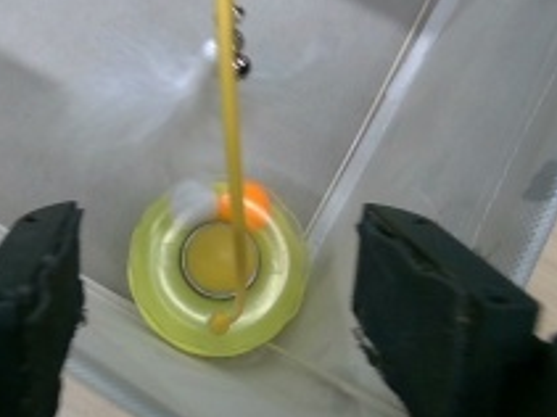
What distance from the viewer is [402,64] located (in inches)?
13.81

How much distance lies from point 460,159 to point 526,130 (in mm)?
37

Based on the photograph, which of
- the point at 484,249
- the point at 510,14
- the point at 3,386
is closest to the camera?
the point at 3,386

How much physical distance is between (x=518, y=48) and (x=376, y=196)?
0.307ft

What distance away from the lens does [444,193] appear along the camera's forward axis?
209 millimetres

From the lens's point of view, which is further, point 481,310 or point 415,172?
point 415,172

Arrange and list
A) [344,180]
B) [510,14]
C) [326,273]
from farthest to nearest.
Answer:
1. [344,180]
2. [326,273]
3. [510,14]

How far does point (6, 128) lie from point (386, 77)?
0.223 m

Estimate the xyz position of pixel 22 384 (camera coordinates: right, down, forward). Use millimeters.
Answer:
(-34, 24, 72)

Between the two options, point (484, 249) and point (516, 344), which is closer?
point (516, 344)

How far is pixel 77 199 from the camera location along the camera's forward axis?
12.40 inches

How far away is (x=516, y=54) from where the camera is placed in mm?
217

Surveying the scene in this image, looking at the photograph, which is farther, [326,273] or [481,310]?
[326,273]

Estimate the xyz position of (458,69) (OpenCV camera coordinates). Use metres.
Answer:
(0.078, -0.062, 0.275)

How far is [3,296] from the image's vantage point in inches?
2.73

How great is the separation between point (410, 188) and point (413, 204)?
0.043 ft

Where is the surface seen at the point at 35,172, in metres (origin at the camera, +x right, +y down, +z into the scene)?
(-0.140, -0.021, 0.312)

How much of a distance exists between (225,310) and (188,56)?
0.497 ft

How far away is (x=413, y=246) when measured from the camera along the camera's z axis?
9.6 cm

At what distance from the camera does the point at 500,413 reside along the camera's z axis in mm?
84

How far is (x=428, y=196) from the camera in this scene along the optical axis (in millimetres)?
221

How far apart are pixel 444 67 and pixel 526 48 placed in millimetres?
93

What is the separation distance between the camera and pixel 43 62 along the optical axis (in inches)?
12.51
